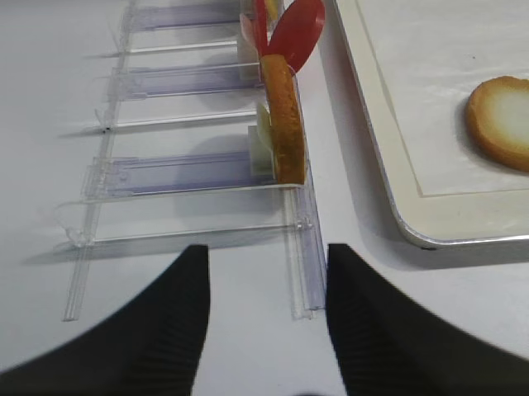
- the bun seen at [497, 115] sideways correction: Right: 19.6cm
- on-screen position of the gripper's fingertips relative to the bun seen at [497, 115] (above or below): Below
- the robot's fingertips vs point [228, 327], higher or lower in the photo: Higher
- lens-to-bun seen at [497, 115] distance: 34.4cm
